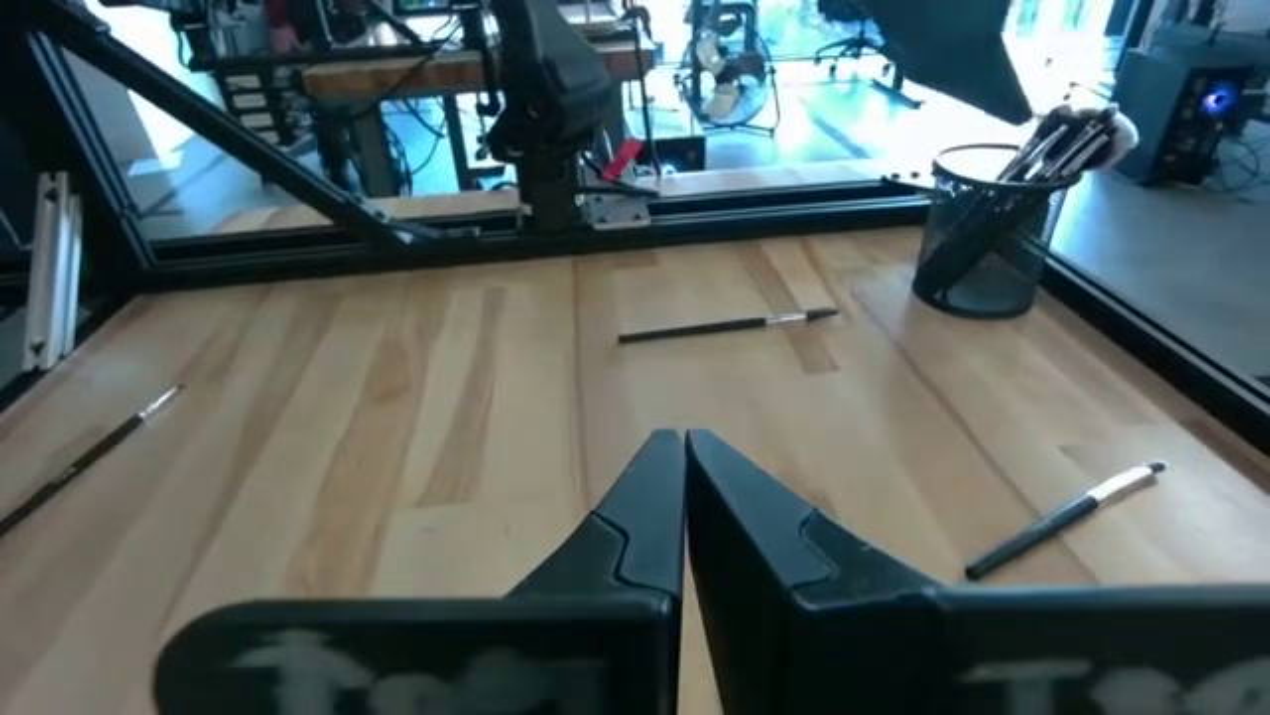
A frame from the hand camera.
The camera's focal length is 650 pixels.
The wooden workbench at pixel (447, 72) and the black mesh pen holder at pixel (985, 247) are 134.5 cm apart.
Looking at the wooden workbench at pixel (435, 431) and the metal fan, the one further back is the metal fan.
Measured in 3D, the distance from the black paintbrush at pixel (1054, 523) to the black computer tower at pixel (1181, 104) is 324.2 cm.
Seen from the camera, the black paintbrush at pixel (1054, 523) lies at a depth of 30.0 cm.
